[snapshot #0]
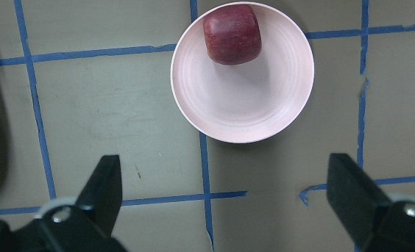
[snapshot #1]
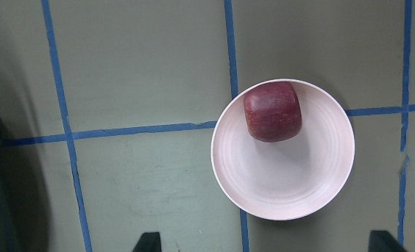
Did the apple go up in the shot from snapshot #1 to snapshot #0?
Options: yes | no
yes
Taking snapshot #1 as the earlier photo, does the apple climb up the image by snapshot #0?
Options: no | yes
yes
